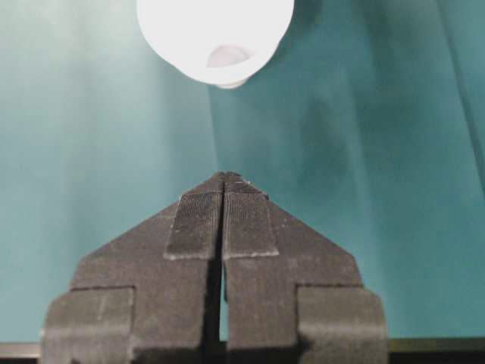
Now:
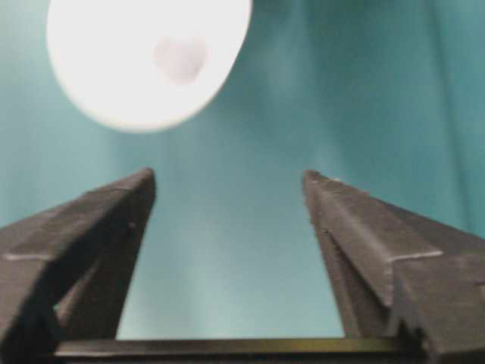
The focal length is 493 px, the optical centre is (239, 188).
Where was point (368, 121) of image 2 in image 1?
[408, 113]
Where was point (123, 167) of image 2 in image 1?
[185, 139]
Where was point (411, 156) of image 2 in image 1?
[448, 145]
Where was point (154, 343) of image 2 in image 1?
on the gripper
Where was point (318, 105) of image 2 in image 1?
[363, 96]
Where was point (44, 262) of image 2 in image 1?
on the gripper
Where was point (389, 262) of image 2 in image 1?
on the gripper
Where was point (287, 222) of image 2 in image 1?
[332, 197]
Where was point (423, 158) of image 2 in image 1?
[459, 147]
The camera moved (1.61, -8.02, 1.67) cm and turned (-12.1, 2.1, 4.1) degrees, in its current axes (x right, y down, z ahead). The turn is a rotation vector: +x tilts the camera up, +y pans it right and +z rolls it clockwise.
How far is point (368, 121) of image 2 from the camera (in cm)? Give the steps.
Same point in image 1: (408, 113)
Lens distortion: small
Without the rotation = (408, 113) rotated by (12.1, -2.1, -4.1) degrees = (387, -9)
Parallax in y = -9 - 121 = -130 px
Pixels from centre = -9 - 188 = -197 px
Depth = (focal length · move down - pixels from centre · move ahead) / parallax = (493 · (-8.02) - (-197) · 1.67) / (-130) = (-3953.86 - (-328.99)) / (-130) = -3624.87 / (-130) = 27.9 cm
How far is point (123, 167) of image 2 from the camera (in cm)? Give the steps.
Same point in image 1: (185, 139)
Lens distortion: small
Without the rotation = (185, 139) rotated by (12.1, -2.1, -4.1) degrees = (156, 34)
Parallax in y = 34 - 167 = -133 px
Pixels from centre = 34 - 188 = -154 px
Depth = (focal length · move down - pixels from centre · move ahead) / parallax = (493 · (-8.02) - (-154) · 1.67) / (-133) = (-3953.86 - (-257.18)) / (-133) = -3696.68 / (-133) = 27.8 cm
